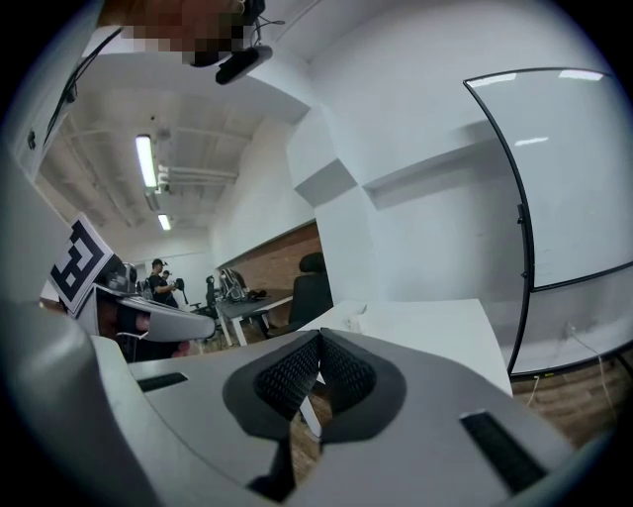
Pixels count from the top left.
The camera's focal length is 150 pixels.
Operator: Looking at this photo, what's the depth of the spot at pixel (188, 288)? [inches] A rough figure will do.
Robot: 142
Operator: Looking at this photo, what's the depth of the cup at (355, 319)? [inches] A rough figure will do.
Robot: 21
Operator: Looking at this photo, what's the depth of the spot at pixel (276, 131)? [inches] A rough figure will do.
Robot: 53
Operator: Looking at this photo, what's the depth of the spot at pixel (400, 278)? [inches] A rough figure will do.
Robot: 35
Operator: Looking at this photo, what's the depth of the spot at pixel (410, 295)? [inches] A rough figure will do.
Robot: 33
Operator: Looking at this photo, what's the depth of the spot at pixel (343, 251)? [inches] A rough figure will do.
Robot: 37
